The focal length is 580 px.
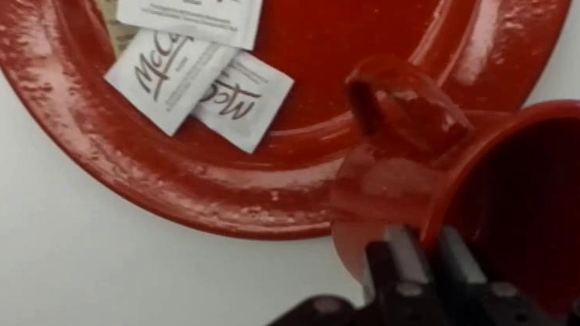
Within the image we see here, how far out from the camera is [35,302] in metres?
0.331

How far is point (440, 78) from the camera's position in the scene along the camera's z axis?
26.1cm

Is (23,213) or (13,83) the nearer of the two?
(13,83)

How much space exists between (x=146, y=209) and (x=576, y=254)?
0.193 metres

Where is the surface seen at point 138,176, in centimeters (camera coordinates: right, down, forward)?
(-7.4, 0.7, 28.7)

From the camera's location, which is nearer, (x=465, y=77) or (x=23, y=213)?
(x=465, y=77)

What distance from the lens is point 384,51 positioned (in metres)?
0.270

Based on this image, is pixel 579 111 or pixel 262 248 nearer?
pixel 579 111

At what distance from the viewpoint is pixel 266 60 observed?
0.278m

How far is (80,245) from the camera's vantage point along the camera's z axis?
1.042 ft

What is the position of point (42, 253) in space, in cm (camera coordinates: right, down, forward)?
(-13.6, 5.0, 32.2)

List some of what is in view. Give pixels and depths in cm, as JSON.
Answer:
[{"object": "red mug", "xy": [541, 196], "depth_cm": 21.6}]

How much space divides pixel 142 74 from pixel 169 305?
128mm

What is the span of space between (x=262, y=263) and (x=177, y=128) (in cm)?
8.3

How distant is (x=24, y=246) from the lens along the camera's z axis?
12.68 inches

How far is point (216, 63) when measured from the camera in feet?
0.898

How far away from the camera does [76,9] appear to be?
28.1cm

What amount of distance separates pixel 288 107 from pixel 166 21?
6.8 cm
